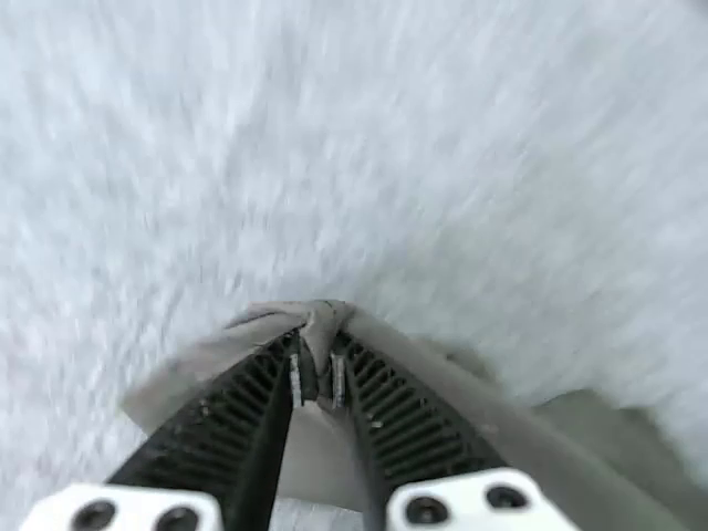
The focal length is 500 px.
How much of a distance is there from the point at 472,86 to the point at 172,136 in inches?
7.32

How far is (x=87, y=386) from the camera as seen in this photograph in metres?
0.280

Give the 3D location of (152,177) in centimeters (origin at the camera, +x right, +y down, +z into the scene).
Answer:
(-10.8, -4.7, 28.8)

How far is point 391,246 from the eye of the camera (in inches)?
12.09

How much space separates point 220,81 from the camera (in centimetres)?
29.5

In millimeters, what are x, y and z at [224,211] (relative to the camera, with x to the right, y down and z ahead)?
(-68, -28, 293)

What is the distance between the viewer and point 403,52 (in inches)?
12.25

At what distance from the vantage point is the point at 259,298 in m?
0.295

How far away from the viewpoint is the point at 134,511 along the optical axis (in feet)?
0.230

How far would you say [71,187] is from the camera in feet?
0.923

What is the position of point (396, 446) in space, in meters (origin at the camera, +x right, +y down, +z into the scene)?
(0.010, 0.033, 0.088)

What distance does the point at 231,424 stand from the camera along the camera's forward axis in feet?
0.309

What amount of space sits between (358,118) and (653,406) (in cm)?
26.6

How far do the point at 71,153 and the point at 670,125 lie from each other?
0.375 meters

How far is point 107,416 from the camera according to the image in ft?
0.922

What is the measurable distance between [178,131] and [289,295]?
0.376 ft

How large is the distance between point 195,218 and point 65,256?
72 mm

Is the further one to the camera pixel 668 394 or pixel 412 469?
pixel 668 394

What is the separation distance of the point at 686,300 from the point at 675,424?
82mm
